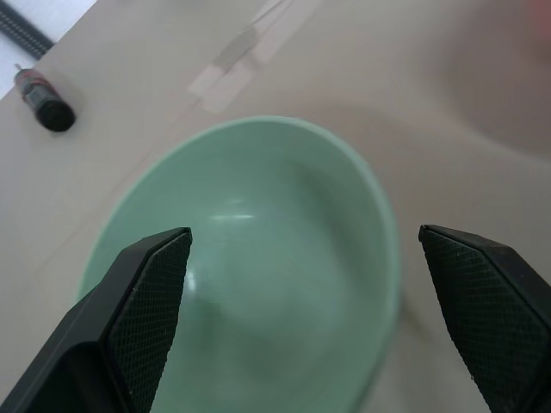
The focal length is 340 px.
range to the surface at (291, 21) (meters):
0.286
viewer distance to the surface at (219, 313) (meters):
0.170
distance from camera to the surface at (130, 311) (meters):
0.062
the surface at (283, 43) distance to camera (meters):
0.276
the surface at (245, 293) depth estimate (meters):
0.172
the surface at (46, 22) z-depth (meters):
0.711
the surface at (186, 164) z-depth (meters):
0.193
